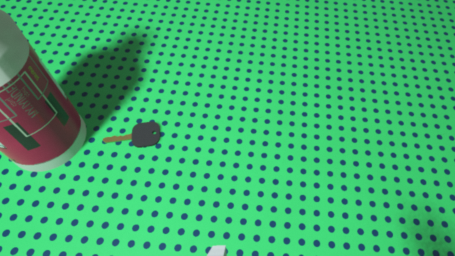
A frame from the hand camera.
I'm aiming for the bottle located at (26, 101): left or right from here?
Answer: Left, no doubt.
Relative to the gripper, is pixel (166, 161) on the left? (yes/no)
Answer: Yes
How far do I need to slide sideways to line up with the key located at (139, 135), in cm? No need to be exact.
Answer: Should be 17cm left.
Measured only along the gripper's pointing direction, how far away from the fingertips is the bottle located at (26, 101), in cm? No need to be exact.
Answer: That'd be 18cm.
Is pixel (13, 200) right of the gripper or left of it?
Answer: I'm going with left.
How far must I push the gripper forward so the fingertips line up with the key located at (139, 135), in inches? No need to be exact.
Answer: The key located at (139, 135): 10in.
